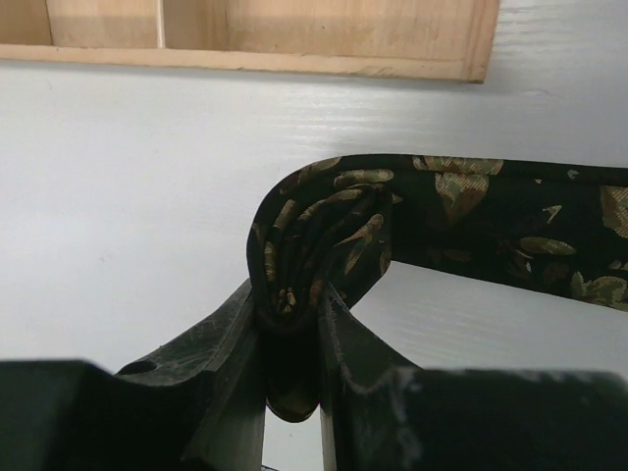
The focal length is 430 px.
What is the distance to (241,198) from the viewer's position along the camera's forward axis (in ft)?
0.734

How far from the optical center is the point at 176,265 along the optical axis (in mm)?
254

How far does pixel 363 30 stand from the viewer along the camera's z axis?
175 mm

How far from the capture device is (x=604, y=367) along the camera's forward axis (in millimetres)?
189

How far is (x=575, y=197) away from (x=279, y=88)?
0.431 feet

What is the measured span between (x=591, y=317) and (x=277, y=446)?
0.655ft

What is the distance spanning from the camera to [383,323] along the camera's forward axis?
219mm

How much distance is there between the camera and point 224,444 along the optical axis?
0.228 ft

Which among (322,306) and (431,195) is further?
(431,195)

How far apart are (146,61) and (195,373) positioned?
13.6 cm

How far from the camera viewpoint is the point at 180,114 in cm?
22.0

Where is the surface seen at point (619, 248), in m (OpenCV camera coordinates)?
(0.114, 0.005, 0.160)

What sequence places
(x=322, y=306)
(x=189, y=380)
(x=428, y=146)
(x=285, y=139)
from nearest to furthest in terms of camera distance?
(x=189, y=380) → (x=322, y=306) → (x=428, y=146) → (x=285, y=139)

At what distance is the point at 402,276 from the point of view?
20.7cm

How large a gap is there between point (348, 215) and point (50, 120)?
202 mm

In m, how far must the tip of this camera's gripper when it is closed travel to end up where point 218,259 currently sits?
0.104

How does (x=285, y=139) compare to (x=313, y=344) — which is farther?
(x=285, y=139)

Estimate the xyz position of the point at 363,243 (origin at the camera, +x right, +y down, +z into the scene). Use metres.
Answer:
(0.018, 0.003, 0.153)

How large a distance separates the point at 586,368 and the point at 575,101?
11.7cm

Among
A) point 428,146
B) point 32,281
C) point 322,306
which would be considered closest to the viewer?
point 322,306

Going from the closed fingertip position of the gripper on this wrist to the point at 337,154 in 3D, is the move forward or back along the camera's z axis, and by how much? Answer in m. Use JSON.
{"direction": "forward", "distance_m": 0.050}

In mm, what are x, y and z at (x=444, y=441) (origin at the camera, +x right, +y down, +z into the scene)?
(9, 14, 30)

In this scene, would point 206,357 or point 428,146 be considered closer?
point 206,357

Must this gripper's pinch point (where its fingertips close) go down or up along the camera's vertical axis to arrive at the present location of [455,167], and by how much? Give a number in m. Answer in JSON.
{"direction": "up", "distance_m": 0.046}

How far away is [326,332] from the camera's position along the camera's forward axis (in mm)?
95

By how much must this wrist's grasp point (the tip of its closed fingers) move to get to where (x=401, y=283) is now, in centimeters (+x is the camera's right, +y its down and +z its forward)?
(5.0, 0.5, 5.9)

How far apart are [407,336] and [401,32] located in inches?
5.53
